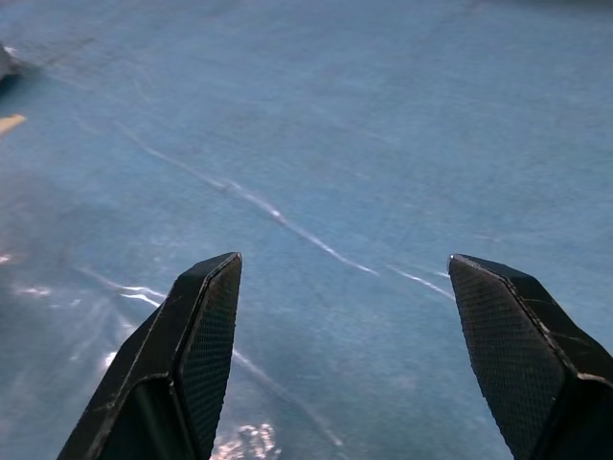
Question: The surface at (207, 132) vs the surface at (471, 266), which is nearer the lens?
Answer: the surface at (471, 266)

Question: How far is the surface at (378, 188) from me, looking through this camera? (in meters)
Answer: 0.183 metres

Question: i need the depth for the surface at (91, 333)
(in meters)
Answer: 0.157 metres

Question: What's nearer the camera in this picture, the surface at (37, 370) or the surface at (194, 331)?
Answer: the surface at (194, 331)

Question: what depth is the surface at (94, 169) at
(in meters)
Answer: 0.225 metres

